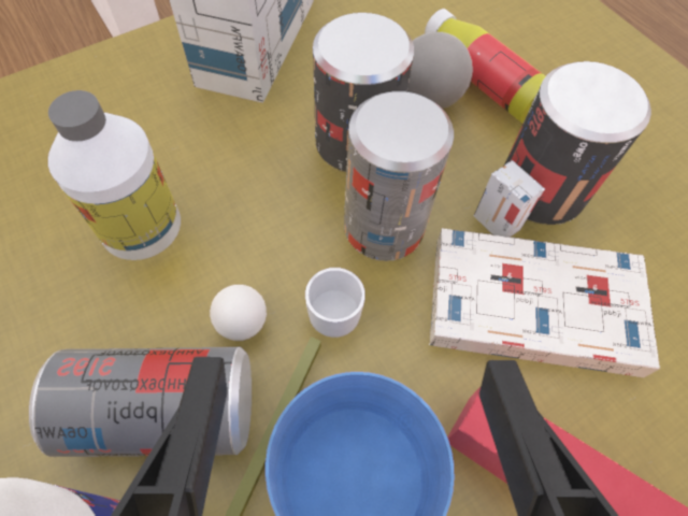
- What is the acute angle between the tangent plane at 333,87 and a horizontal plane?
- 90 degrees
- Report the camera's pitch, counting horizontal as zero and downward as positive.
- 61 degrees
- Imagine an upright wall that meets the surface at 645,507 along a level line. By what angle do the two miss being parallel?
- 90 degrees
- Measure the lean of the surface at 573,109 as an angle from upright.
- 90 degrees
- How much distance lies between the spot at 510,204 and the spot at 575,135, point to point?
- 7 centimeters
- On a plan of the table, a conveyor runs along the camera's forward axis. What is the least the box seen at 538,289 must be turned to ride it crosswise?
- 8 degrees
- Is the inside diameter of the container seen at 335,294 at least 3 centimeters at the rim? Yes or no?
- yes
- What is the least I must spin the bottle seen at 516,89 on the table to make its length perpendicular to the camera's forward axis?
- 52 degrees
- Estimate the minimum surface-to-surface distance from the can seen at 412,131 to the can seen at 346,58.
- 2 centimeters
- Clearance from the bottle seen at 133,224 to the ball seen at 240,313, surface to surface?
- 7 centimeters
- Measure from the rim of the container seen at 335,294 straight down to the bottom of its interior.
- 3 centimeters
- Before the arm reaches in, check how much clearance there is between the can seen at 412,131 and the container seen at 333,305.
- 3 centimeters
